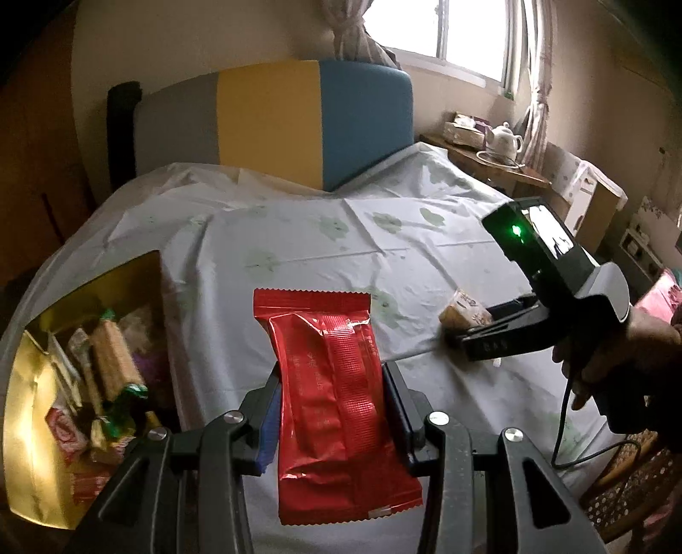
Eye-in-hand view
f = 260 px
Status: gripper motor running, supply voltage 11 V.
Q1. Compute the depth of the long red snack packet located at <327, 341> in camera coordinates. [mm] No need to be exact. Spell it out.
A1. One hundred thirteen millimetres

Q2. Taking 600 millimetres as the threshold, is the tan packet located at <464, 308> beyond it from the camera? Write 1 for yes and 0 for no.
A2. 0

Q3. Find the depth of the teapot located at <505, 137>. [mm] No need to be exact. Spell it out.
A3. Seven hundred ninety-seven millimetres

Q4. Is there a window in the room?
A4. Yes, there is a bright window at the back of the room.

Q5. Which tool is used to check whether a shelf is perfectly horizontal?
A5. A spirit level

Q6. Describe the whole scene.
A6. A gripper holds a shiny red packet above a bed covered with a pale sheet. A gold container of wrapped snacks is on the left, and a hand on the right holds a black handheld device with a green light. Behind the bed are a grey, yellow and blue headboard, a curtained window and a small table with a white teapot.

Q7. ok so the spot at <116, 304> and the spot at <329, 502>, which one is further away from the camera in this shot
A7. The spot at <116, 304>

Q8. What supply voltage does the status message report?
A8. 11 V

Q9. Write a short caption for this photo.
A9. A gripper holds a red snack packet over a covered bed beside a gold container of treats.

